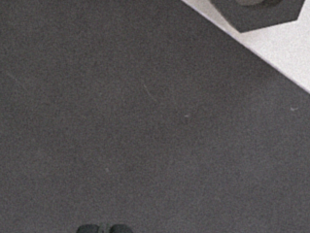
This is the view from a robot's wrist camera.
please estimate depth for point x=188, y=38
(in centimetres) 26.7 cm.
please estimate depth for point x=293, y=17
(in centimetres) 15.1 cm.
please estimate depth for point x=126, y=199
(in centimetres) 30.1 cm.
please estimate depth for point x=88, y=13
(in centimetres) 26.1 cm.
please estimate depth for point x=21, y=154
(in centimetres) 28.9 cm.
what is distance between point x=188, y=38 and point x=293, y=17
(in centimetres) 12.0 cm.
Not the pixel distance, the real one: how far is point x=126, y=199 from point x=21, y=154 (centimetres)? 7.3 cm.
